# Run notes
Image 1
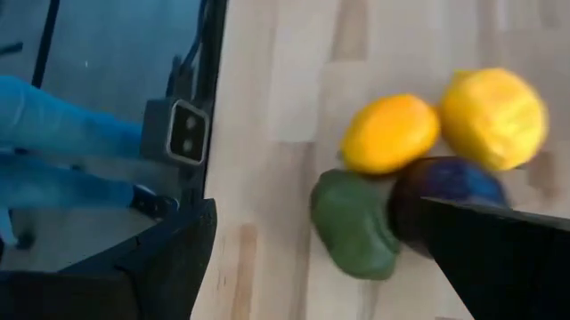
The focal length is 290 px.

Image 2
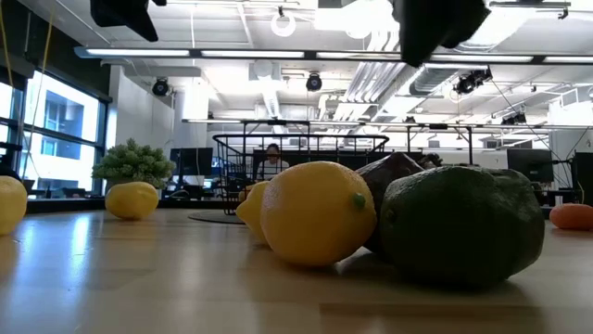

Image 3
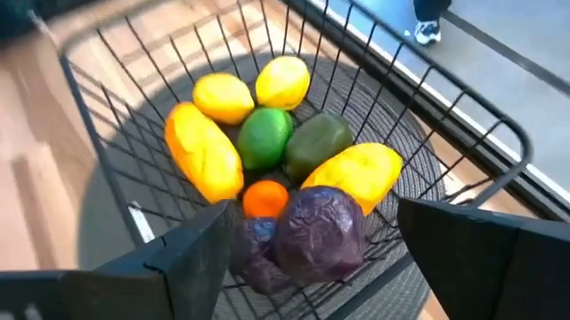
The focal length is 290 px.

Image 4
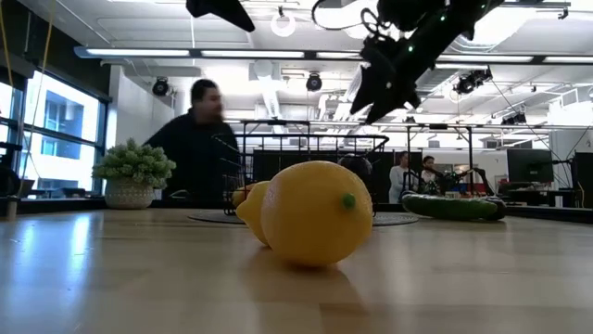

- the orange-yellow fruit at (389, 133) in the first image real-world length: 2.5 inches
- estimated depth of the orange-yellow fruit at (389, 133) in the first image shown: 7.0 inches
